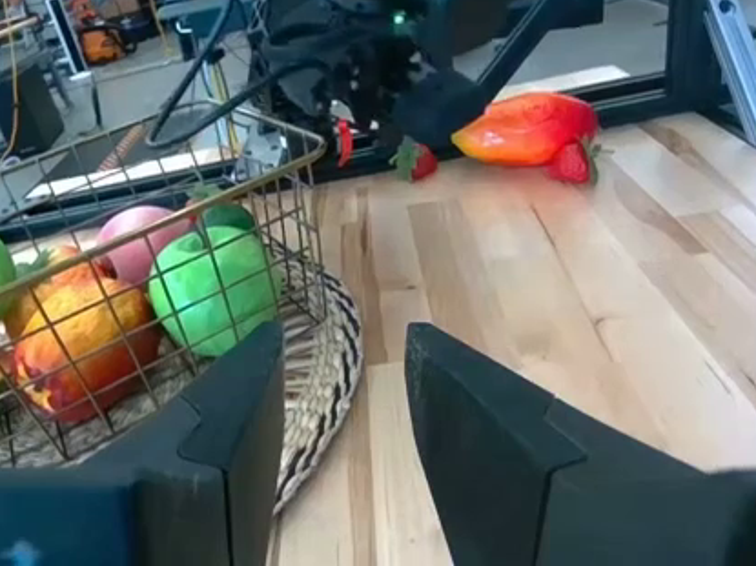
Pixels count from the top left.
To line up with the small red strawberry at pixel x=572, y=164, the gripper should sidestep right.
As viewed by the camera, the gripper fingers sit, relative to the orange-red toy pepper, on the left.
